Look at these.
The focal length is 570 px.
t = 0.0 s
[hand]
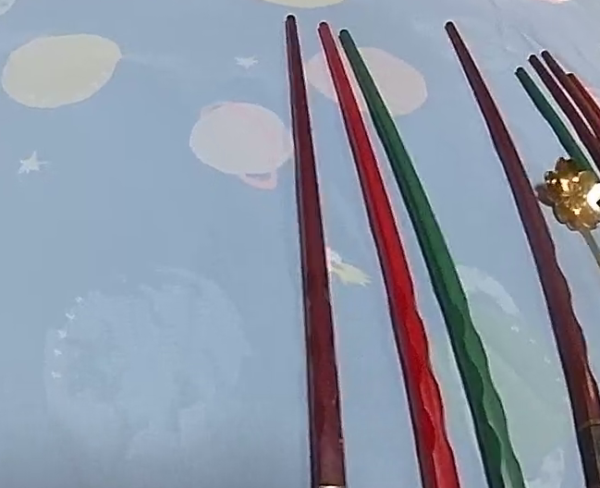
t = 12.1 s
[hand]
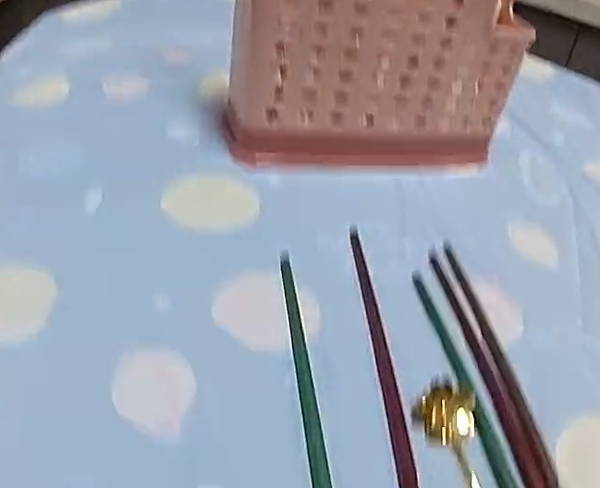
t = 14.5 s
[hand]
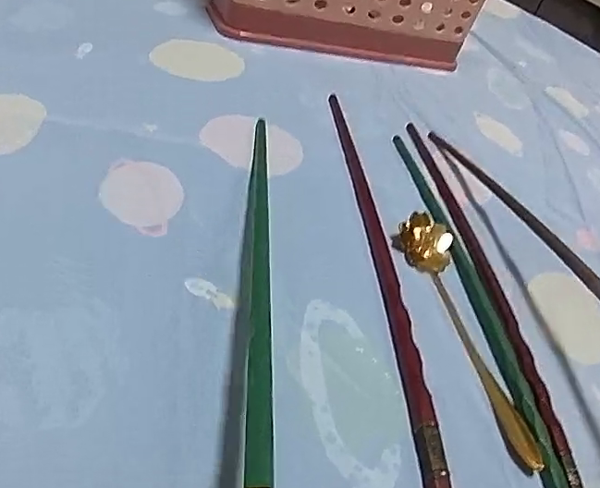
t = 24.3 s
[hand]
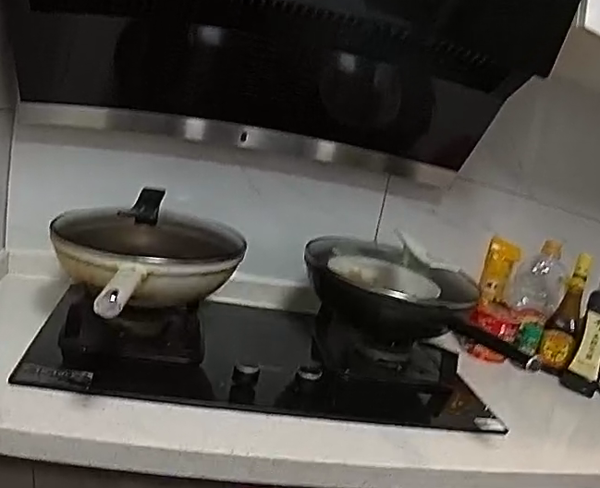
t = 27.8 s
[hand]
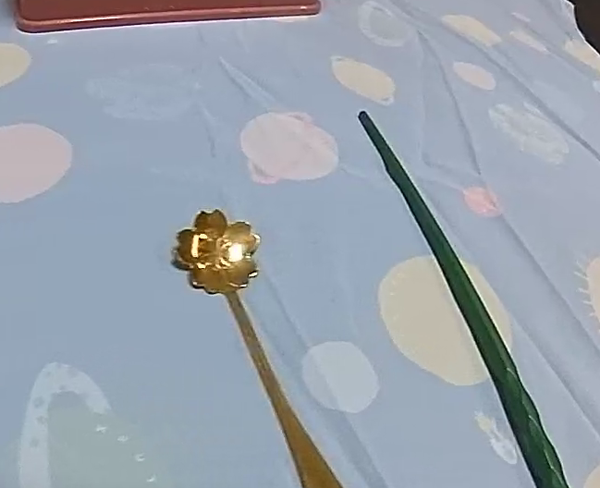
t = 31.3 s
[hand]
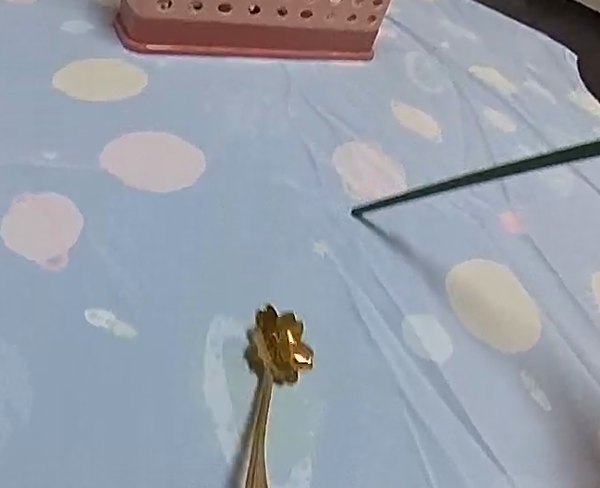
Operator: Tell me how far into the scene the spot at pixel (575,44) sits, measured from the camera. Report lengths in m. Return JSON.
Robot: {"result_m": 1.002}
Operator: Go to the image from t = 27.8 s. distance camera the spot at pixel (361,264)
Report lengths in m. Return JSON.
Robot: {"result_m": 0.201}
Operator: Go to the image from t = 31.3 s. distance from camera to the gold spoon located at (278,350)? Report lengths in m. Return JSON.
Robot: {"result_m": 0.191}
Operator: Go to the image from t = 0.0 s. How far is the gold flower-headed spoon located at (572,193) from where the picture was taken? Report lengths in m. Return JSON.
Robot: {"result_m": 0.188}
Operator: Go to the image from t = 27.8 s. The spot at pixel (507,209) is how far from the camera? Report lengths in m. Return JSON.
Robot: {"result_m": 0.248}
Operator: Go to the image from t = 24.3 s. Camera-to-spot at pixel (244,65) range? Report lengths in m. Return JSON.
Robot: {"result_m": 0.992}
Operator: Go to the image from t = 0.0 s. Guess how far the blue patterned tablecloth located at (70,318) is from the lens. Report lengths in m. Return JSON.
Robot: {"result_m": 0.142}
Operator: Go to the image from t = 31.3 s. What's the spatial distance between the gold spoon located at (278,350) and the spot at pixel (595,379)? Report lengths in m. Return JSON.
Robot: {"result_m": 0.162}
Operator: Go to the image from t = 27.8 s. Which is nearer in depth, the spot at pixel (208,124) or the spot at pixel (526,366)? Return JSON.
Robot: {"result": "spot at pixel (526,366)"}
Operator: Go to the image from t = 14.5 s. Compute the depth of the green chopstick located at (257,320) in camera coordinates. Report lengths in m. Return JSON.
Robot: {"result_m": 0.184}
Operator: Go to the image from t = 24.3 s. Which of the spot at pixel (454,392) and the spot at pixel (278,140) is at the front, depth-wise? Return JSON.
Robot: {"result": "spot at pixel (454,392)"}
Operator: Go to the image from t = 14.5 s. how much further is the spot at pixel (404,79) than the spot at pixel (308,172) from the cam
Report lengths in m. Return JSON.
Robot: {"result_m": 0.106}
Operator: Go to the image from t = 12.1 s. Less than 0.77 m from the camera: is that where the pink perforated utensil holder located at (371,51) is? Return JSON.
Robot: {"result": true}
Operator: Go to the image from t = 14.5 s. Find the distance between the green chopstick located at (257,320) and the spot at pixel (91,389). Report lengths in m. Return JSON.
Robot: {"result_m": 0.058}
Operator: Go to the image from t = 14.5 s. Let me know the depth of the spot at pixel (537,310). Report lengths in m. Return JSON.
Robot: {"result_m": 0.247}
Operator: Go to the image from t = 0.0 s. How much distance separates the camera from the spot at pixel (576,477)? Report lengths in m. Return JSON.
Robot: {"result_m": 0.132}
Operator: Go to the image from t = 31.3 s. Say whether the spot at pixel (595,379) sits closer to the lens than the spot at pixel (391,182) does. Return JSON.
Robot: {"result": true}
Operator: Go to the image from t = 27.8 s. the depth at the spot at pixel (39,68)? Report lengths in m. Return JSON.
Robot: {"result_m": 0.245}
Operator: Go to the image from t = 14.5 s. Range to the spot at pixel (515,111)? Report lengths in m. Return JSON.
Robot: {"result_m": 0.395}
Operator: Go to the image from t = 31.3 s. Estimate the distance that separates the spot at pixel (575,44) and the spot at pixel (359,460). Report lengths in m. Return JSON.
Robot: {"result_m": 1.092}
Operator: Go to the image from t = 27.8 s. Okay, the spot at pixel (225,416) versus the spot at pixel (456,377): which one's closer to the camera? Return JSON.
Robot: {"result": "spot at pixel (225,416)"}
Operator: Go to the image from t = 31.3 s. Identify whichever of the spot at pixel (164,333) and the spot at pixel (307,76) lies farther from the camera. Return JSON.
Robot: {"result": "spot at pixel (307,76)"}
